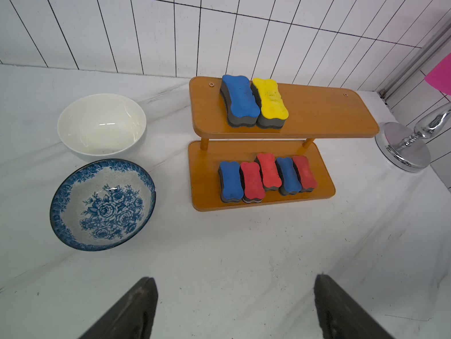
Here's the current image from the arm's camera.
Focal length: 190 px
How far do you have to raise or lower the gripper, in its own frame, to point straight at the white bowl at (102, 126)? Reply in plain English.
Viewed through the wrist-mounted camera, the white bowl at (102, 126) is displaced vertically from the gripper's boresight by 0.5 cm up.
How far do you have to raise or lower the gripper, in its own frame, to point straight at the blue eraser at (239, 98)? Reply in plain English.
Viewed through the wrist-mounted camera, the blue eraser at (239, 98) is displaced vertically from the gripper's boresight by 5.8 cm up.
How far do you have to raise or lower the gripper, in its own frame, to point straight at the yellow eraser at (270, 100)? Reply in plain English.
Viewed through the wrist-mounted camera, the yellow eraser at (270, 100) is displaced vertically from the gripper's boresight by 5.4 cm up.
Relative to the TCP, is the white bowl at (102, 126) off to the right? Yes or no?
No.
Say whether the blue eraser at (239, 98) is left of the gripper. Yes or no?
No.
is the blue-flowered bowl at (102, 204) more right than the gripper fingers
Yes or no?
No.
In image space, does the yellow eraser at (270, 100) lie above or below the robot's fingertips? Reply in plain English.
The yellow eraser at (270, 100) appears above the robot's fingertips in the picture.
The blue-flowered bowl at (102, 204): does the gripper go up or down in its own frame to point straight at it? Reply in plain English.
To aim directly at the blue-flowered bowl at (102, 204), the end effector must shift, in its own frame, down.
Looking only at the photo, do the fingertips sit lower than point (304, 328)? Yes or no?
No.
